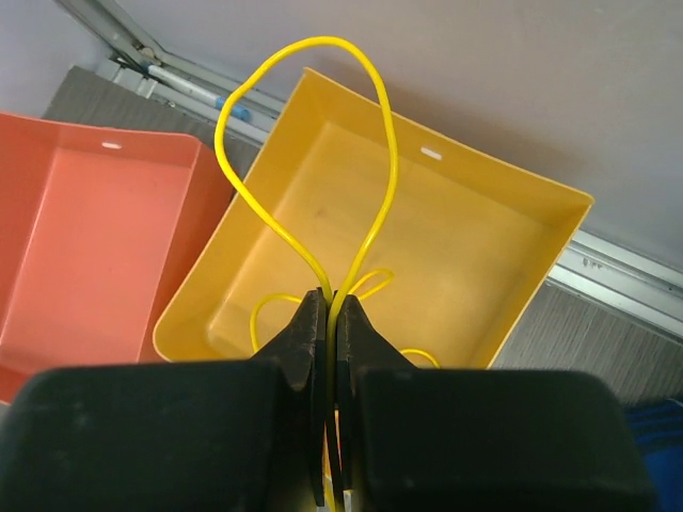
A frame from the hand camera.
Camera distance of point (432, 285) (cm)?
Somewhere near 28.1 cm.
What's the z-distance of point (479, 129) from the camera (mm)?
The depth is 245 mm.
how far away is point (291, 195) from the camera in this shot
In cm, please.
About 31.2 cm.
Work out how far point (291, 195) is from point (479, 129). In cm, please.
~13.9 cm
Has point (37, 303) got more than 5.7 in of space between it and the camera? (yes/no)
Yes.
